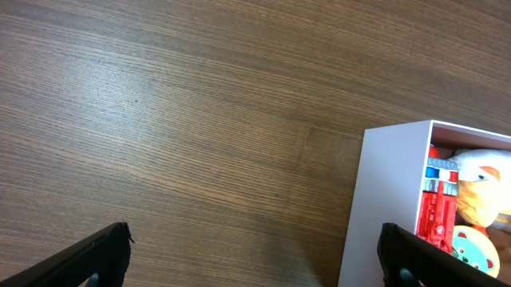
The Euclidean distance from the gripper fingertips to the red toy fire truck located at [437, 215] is 0.187m.
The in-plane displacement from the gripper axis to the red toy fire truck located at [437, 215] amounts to 0.147m right and 0.071m down.
